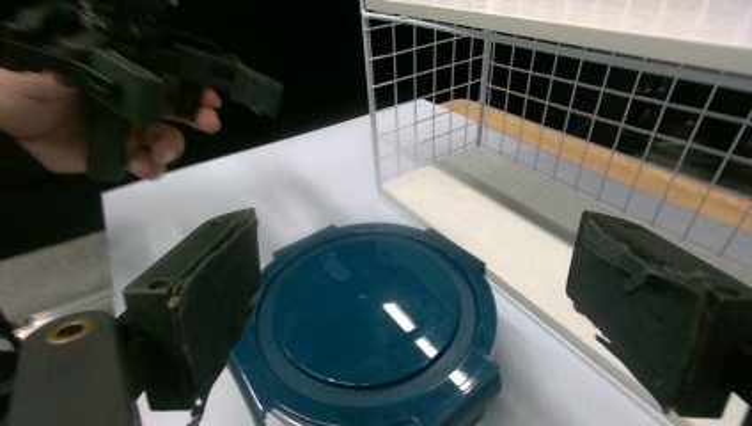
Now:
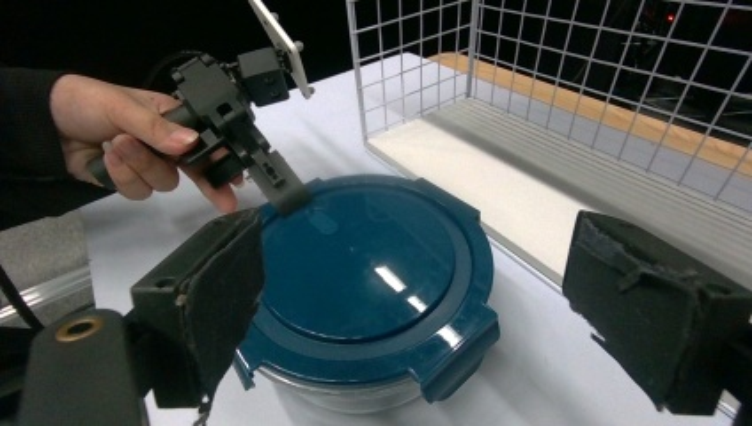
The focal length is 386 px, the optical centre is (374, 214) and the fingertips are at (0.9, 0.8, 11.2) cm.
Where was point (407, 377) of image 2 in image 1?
[411, 425]
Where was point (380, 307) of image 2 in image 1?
[387, 355]
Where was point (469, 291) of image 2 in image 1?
[472, 343]
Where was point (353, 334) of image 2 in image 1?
[362, 381]
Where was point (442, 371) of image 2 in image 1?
[445, 422]
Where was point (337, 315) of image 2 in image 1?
[347, 360]
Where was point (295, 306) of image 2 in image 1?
[307, 350]
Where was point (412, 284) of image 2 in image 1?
[419, 334]
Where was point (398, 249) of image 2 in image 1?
[406, 298]
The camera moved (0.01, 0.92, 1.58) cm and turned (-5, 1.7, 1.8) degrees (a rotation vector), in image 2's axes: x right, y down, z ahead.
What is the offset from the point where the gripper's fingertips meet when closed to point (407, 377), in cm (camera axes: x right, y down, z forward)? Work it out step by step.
Same point in image 1: (411, 425)
Lens distortion: small
Corrected for the turn = (411, 425) rotated by (5, -1.7, -1.8) degrees = (404, 382)
Disparity in y = 382 - 377 = 5 px, too small to triangulate
Depth by eye ≈ 15.7 cm
Right of the camera = (x - centre x) * depth / focal length = (407 - 374) * 15.7 / 386 = 1.3 cm
Down from the camera = (y - centre y) * depth / focal length = (377 - 214) * 15.7 / 386 = 6.6 cm
From the fingertips = (right, down, depth) - fingertips = (1.3, 6.6, 15.7) - (0.9, 0.8, 11.2) = (0.4, 5.8, 4.5) cm
Between the fingers? no
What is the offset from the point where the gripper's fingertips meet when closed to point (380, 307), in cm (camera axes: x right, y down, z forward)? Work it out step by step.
Same point in image 1: (387, 355)
Lens distortion: small
Corrected for the turn = (387, 355) rotated by (5, -1.7, -1.8) degrees = (379, 318)
Disparity in y = 318 - 307 = 11 px
Pixels from centre = 318 - 214 = 104 px
Depth = (focal length * move down - pixels from centre * move ahead) / disparity = (386 * 0.92 - 104 * 1.58) / 11 = (355.12 - 164.32) / 11 = 190.8 / 11 = 17.3 cm
Right of the camera = (x - centre x) * depth / focal length = (380 - 374) * 17.3 / 386 = 0.3 cm
Down from the camera = (y - centre y) * depth / focal length = (307 - 214) * 17.3 / 386 = 4.2 cm
From the fingertips = (right, down, depth) - fingertips = (0.3, 4.2, 17.3) - (0.9, 0.8, 11.2) = (-0.6, 3.4, 6.1) cm
Between the fingers? no
